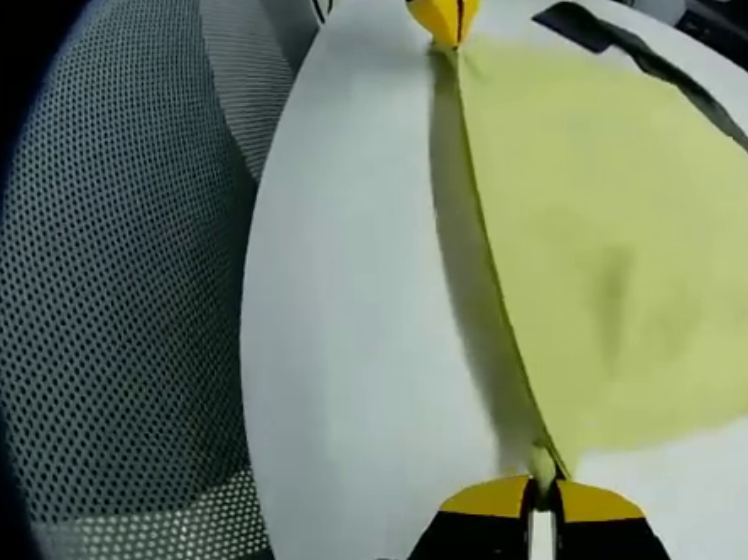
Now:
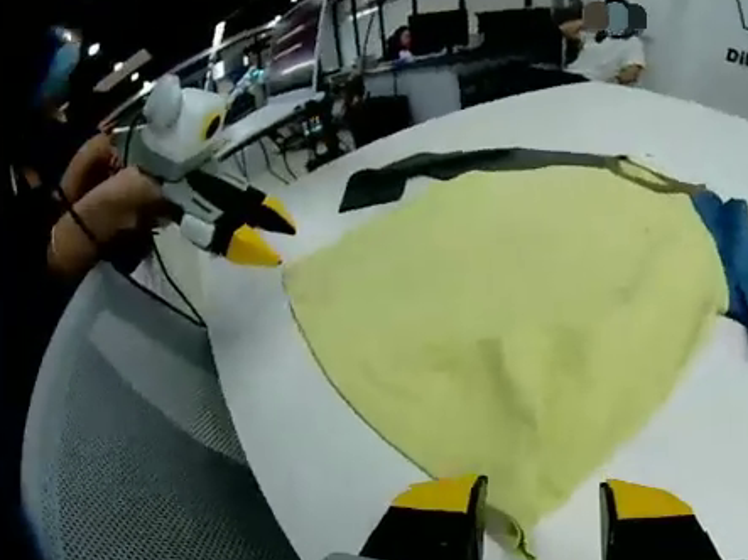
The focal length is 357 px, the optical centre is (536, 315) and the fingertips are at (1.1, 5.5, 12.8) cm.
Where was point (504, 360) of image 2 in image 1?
[628, 276]
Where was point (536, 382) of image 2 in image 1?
[641, 318]
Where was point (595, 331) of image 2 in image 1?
[704, 320]
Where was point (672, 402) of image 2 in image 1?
[718, 436]
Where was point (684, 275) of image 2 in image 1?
out of view
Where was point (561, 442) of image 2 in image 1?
[632, 388]
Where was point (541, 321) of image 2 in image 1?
[669, 273]
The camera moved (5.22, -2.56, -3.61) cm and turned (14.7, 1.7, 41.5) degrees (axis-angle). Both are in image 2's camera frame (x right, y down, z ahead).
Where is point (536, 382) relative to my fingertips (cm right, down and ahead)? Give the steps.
Same point in image 1: (641, 318)
Lens distortion: small
With the camera's turn undone = (641, 318) rotated by (-14.7, -1.7, -41.5) degrees = (639, 335)
Disparity in x = 639 - 536 = 103 px
Pixels from centre = 639 - 536 = 103 px
Depth = (focal length × move right - pixels from centre × move ahead) / disparity = (357 × 5.22 - 103 × (-3.61)) / 103 = (1863.54 - (-371.83)) / 103 = 2235.37 / 103 = 21.7 cm
Right of the camera = (x - centre x) × depth / focal length = (536 - 536) × 21.7 / 357 = 0.0 cm
Down from the camera = (y - centre y) × depth / focal length = (382 - 315) × 21.7 / 357 = 4.1 cm
From the fingertips = (right, down, depth) - fingertips = (0.0, 4.1, 21.7) - (1.1, 5.5, 12.8) = (-1.1, -1.4, 8.9) cm
Would closing now pinch that exact spot? no
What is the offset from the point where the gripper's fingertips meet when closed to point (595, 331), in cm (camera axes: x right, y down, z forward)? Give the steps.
Same point in image 1: (704, 320)
Lens distortion: too large to triangulate
Depth by eye ≈ 24.4 cm
Right of the camera = (x - centre x) × depth / focal length = (595 - 536) × 24.4 / 357 = 4.0 cm
Down from the camera = (y - centre y) × depth / focal length = (331 - 315) × 24.4 / 357 = 1.1 cm
From the fingertips = (right, down, depth) - fingertips = (4.0, 1.1, 24.4) - (1.1, 5.5, 12.8) = (2.9, -4.4, 11.6) cm
Would closing now pinch that exact spot? no
